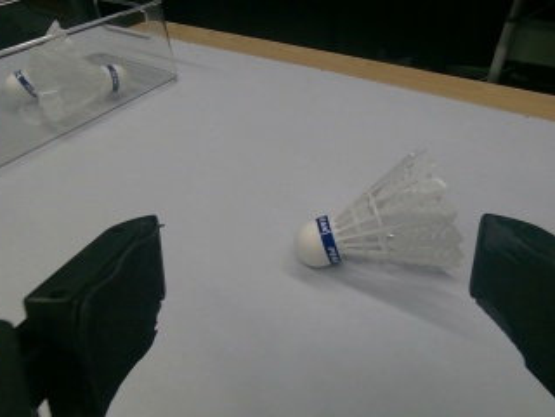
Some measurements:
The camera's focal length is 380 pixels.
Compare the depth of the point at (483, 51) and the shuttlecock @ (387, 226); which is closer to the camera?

The shuttlecock @ (387, 226)

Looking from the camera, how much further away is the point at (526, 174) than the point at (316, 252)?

6.4cm

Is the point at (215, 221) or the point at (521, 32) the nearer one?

The point at (215, 221)

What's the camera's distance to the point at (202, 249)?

22.2cm

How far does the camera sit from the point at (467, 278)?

19.8cm

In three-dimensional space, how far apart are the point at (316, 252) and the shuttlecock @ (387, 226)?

3.9cm

